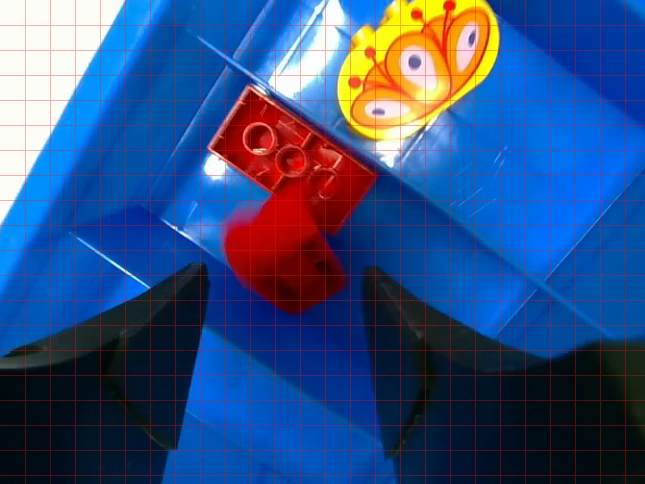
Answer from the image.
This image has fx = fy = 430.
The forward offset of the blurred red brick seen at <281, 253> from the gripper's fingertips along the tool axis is 26 mm.
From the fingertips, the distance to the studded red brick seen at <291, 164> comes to 52 mm.
